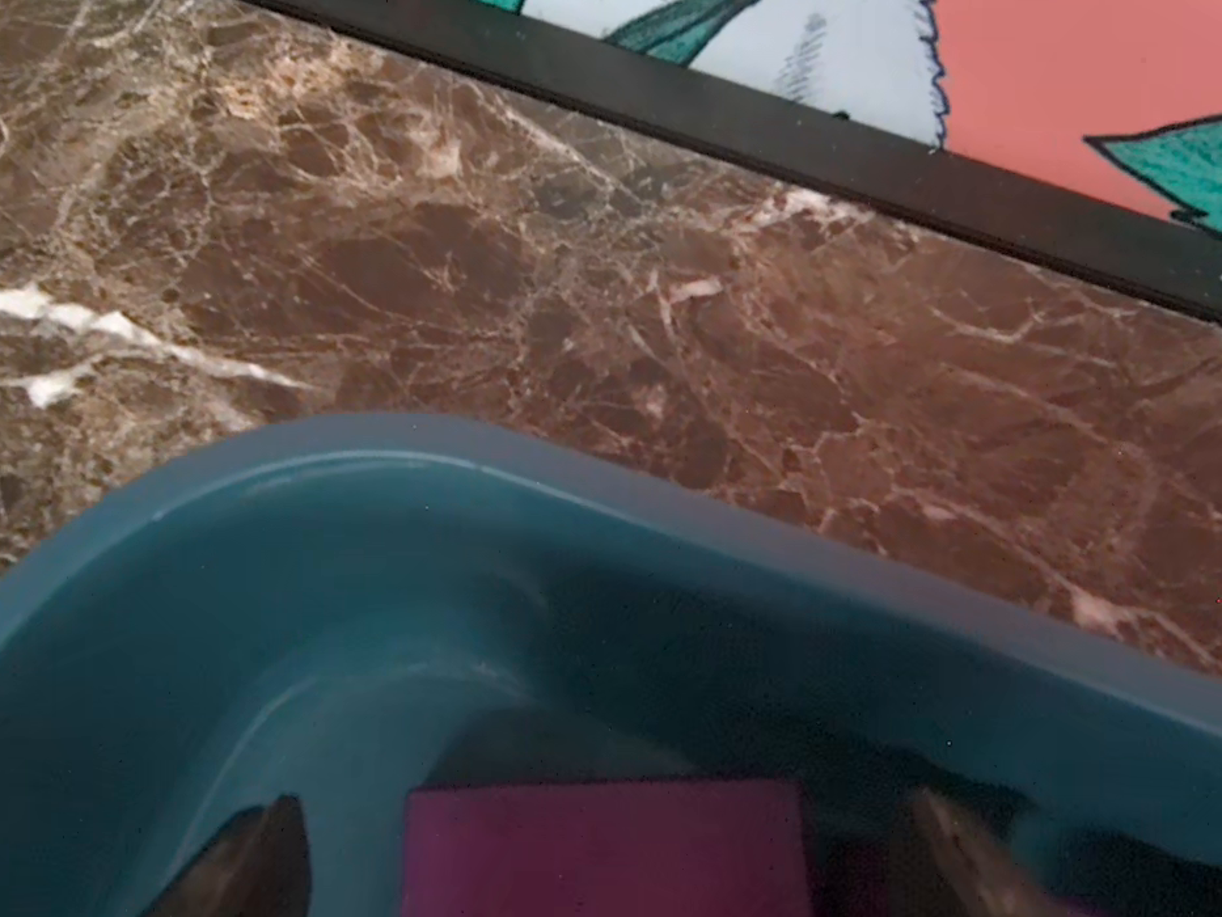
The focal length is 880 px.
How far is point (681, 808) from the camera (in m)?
0.133
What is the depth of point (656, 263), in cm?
18.7
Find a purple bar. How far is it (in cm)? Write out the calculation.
Pixel: (600, 905)
Endpoints: (401, 914), (809, 894)
Span in the image = √((809 - 401)² + (914 - 894)²) = 408 px
Real span ≈ 5.9 cm
Depth = focal length × real span / span in the image = 880 × 5.9 / 408 = 12.7 cm
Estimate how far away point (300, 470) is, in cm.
10.1
